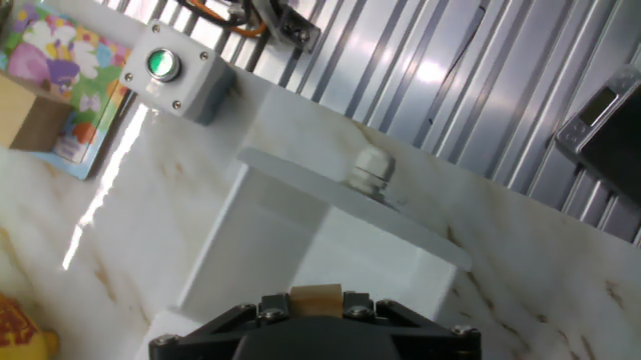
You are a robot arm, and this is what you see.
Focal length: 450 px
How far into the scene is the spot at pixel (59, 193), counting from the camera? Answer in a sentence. The depth at the spot at pixel (59, 193) is 49.4 cm.
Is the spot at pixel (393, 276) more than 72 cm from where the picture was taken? no
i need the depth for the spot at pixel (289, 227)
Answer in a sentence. The range from the camera to the spot at pixel (289, 227) is 37.3 cm.
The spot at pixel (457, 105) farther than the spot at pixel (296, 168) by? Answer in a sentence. The camera's distance to the spot at pixel (457, 105) is greater than its distance to the spot at pixel (296, 168) by 18.1 cm.
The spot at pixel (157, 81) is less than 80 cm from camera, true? yes
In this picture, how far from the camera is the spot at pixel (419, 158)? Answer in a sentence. Seen from the camera, the spot at pixel (419, 158) lies at a depth of 47.3 cm.
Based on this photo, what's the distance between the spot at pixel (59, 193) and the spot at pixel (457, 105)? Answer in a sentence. The straight-line distance between the spot at pixel (59, 193) and the spot at pixel (457, 105) is 43.7 cm.
